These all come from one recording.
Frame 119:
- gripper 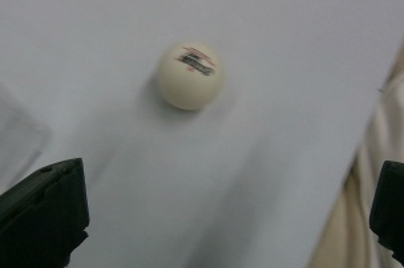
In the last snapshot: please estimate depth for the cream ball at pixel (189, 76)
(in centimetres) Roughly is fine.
16
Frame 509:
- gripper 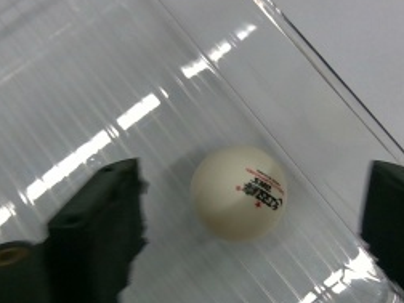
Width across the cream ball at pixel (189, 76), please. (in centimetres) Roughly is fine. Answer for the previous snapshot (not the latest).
4
